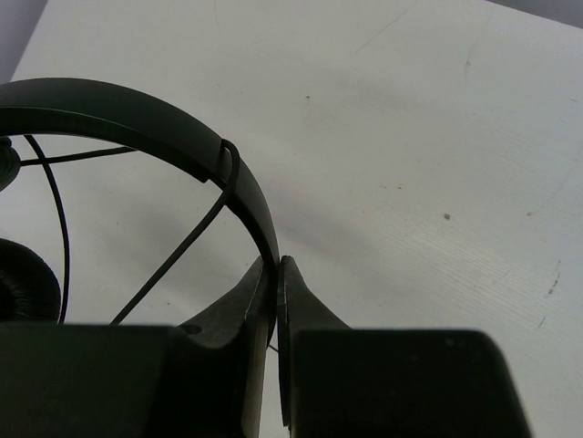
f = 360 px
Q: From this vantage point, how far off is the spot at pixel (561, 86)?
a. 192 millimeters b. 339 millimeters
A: b.
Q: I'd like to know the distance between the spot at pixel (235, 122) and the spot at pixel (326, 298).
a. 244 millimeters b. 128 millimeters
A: a.
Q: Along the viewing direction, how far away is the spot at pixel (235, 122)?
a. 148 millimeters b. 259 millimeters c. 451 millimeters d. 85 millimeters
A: c.
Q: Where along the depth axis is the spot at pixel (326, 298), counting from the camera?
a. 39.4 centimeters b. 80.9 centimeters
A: a.
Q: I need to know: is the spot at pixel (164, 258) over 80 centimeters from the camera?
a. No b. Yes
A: a.
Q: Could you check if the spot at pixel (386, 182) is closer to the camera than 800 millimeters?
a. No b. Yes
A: b.
